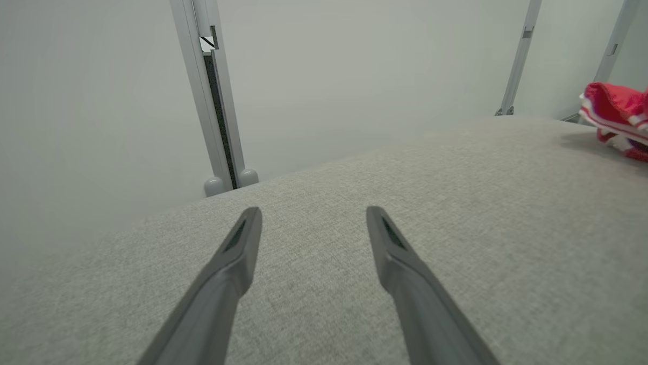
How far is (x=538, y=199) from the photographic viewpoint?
0.681 ft

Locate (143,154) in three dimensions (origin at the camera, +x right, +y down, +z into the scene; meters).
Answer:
(-0.320, -0.049, 0.459)

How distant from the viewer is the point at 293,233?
6.93 inches

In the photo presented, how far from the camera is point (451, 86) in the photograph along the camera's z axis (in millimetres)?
808

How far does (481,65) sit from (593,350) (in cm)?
94.8

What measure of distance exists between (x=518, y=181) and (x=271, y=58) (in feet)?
1.501

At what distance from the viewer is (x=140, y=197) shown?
481 millimetres

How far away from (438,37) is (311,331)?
80.5 centimetres

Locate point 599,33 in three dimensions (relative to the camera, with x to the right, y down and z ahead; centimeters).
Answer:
(119.9, -65.2, 109.5)

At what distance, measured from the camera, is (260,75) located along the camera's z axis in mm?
514

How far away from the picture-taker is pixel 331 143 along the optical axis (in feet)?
2.186

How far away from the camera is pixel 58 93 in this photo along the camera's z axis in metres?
0.367

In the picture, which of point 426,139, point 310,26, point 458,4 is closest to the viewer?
point 426,139

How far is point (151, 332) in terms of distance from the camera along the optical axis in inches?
4.48

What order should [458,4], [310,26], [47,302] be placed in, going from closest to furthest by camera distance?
[47,302] → [310,26] → [458,4]

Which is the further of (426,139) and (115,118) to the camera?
(115,118)

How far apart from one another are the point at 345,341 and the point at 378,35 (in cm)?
65.6

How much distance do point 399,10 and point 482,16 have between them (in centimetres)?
32.4

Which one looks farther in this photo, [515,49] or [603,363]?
[515,49]

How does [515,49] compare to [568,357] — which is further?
[515,49]

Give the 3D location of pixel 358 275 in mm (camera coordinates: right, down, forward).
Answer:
(19, 51, 140)

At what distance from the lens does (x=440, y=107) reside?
0.821 meters

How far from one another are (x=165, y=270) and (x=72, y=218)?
17.43 inches
